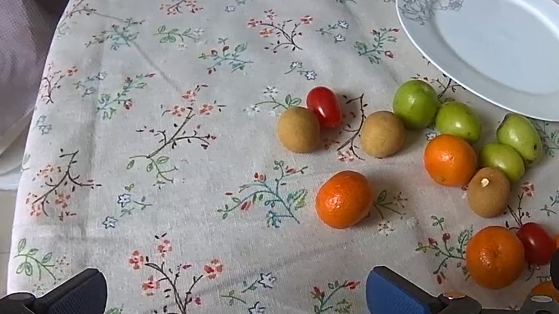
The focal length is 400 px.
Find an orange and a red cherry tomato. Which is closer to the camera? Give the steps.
Orange: pixel (343, 202), depth ≈ 19.9 cm
Red cherry tomato: pixel (322, 99), depth ≈ 25.2 cm
Comparison: 19.9 < 25.2
Closer to the camera: orange
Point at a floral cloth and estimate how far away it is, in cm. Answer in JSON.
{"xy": [159, 178], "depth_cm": 25.5}
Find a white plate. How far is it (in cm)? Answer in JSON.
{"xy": [487, 29], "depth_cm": 28.7}
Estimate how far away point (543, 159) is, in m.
0.221
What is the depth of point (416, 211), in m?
0.218
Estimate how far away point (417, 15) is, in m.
0.292
